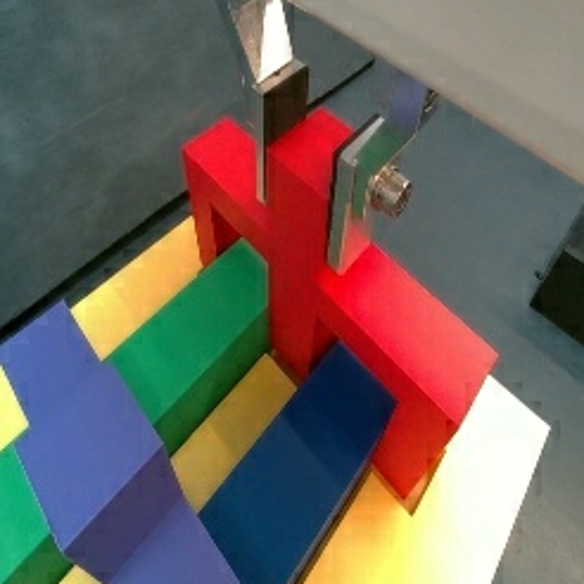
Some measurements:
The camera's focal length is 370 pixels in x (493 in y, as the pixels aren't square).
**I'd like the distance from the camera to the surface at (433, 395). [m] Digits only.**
0.128

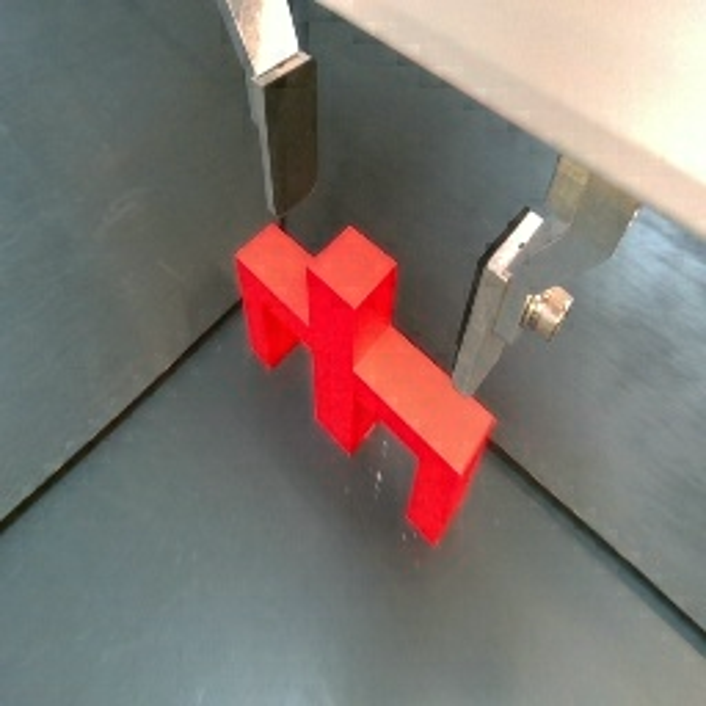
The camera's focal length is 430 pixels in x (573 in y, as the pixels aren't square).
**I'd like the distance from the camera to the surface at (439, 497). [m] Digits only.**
0.211

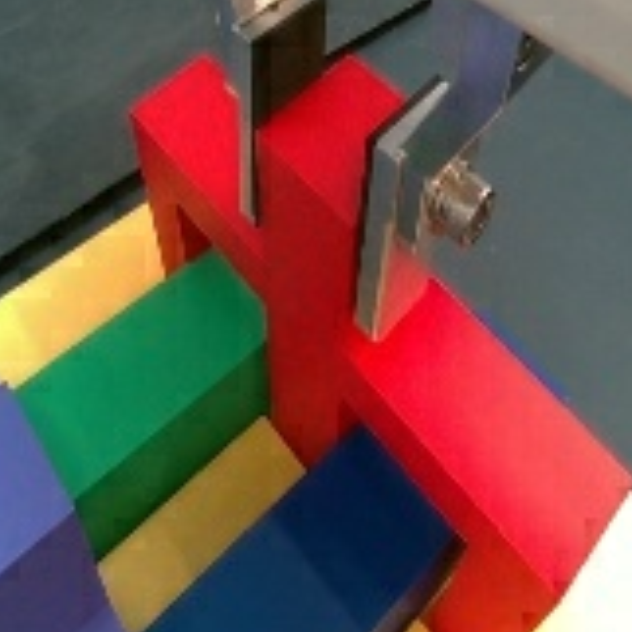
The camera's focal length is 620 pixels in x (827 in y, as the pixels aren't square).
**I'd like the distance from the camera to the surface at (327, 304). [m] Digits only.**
0.147

